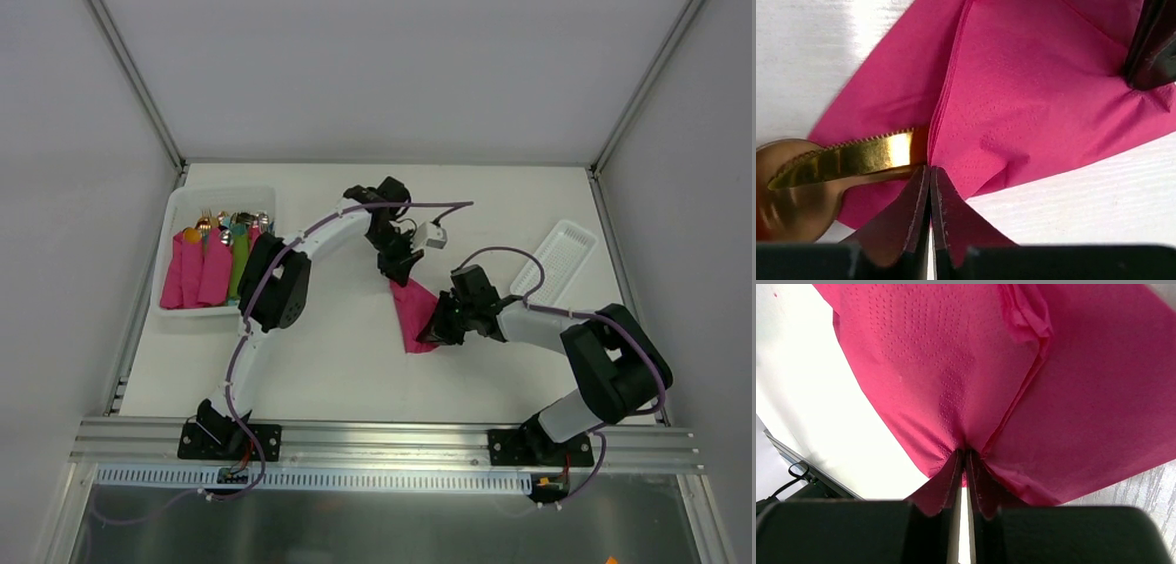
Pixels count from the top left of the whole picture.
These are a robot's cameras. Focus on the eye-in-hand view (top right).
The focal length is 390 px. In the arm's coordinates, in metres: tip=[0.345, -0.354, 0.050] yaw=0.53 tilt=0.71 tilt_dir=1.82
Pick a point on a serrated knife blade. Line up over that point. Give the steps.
Serrated knife blade: pixel (852, 155)
Going straight down, the gripper lands at: (904, 160)
Error right in the image ≈ -0.022 m
Error up in the image ≈ 0.004 m
Image right, in the arm's axes = (cos(yaw), sin(yaw)) = (cos(0.53), sin(0.53)) = (0.863, 0.506)
Image up, in the arm's axes = (-sin(yaw), cos(yaw)) = (-0.506, 0.863)
Move = error right × image right + error up × image up = -0.022 × (0.863, 0.506) + 0.004 × (-0.506, 0.863) = (-0.021, -0.008) m
Target = tip + move = (0.345, -0.354) + (-0.021, -0.008) = (0.324, -0.362) m
Distance to move = √((-0.021)² + (-0.008)²) = 0.022 m
Already lined up (within 0.02 m)? 0.022 ≥ 0.02, so no
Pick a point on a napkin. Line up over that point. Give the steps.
Napkin: pixel (1040, 76)
Going straight down, the gripper lands at: (904, 160)
Error right in the image ≈ 0.068 m
Error up in the image ≈ 0.037 m
Image right, in the arm's axes = (cos(yaw), sin(yaw)) = (cos(0.53), sin(0.53)) = (0.863, 0.506)
Image up, in the arm's axes = (-sin(yaw), cos(yaw)) = (-0.506, 0.863)
Move = error right × image right + error up × image up = 0.068 × (0.863, 0.506) + 0.037 × (-0.506, 0.863) = (0.040, 0.066) m
Target = tip + move = (0.345, -0.354) + (0.040, 0.066) = (0.385, -0.288) m
Distance to move = √(0.040² + 0.066²) = 0.077 m
Already lined up (within 0.02 m)? 0.077 ≥ 0.02, so no
